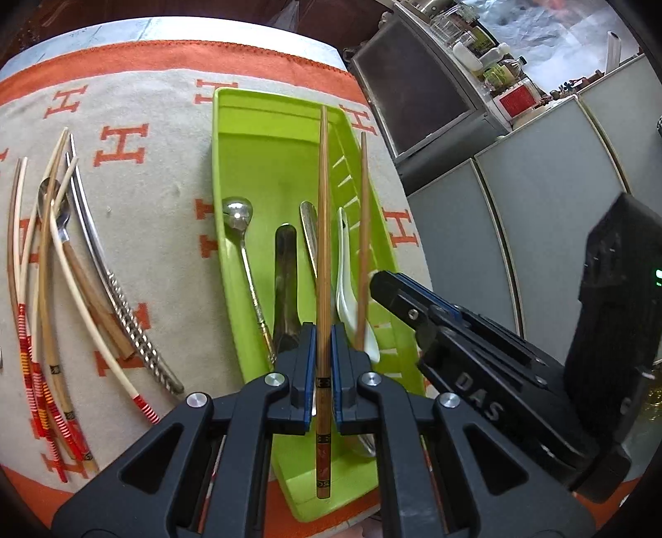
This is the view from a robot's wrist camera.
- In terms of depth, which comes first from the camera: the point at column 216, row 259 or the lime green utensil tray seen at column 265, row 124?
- The point at column 216, row 259.
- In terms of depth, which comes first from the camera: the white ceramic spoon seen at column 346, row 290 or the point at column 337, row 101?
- The white ceramic spoon seen at column 346, row 290.
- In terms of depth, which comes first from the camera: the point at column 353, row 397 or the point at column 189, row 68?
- The point at column 353, row 397.
